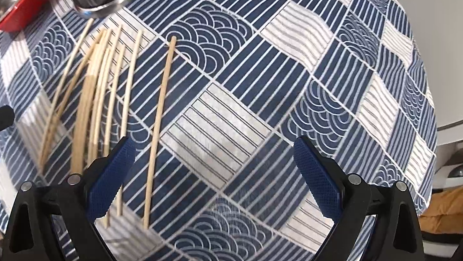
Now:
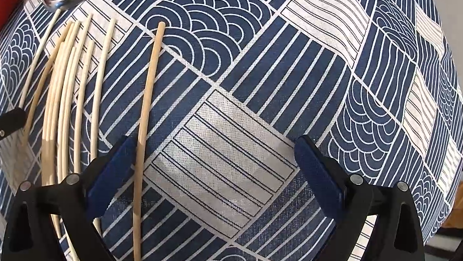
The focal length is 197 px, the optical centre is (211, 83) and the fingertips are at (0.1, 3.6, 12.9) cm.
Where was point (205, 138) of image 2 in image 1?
[204, 114]
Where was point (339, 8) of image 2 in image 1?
[306, 28]
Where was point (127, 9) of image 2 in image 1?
[151, 24]
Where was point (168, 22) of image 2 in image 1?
[181, 36]
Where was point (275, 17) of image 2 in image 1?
[255, 35]
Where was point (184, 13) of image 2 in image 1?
[192, 31]
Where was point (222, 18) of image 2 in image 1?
[218, 35]
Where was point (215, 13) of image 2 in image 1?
[214, 32]
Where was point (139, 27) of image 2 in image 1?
[161, 39]
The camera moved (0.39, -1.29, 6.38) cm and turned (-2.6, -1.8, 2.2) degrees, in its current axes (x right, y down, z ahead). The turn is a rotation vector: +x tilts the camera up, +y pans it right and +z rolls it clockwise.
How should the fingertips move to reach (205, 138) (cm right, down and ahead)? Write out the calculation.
Same point in image 1: (204, 114)
Lens distortion: small
With the camera's turn undone = (204, 114) rotated by (2.6, 1.8, -2.2) degrees = (211, 105)
Shift in y = 105 - 138 = -33 px
Pixels from centre = 105 - 83 = 22 px
Depth = (focal length × move down - pixels from centre × move ahead) / shift = (197 × (-1.29) - 22 × 6.38) / (-33) = (-254.13 - 140.36) / (-33) = -394.49 / (-33) = 12.0 cm
Right of the camera = (x - centre x) × depth / focal length = (205 - 211) × 12.0 / 197 = -0.4 cm
Down from the camera = (y - centre y) × depth / focal length = (138 - 83) × 12.0 / 197 = 3.4 cm
From the fingertips = (right, down, depth) - fingertips = (-0.4, 3.4, 12.0) - (0.1, 3.6, 12.9) = (-0.5, -0.2, -0.9) cm
Would closing now pinch that exact spot? yes
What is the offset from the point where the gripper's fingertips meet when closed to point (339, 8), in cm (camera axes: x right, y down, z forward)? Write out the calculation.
Same point in image 1: (306, 28)
Lens distortion: too large to triangulate
Depth ≈ 13.7 cm
Right of the camera ≈ 11.4 cm
Down from the camera ≈ -6.6 cm
From the fingertips = (right, down, depth) - fingertips = (11.4, -6.6, 13.7) - (0.1, 3.6, 12.9) = (11.3, -10.2, 0.8) cm
Would closing now pinch that exact spot? no
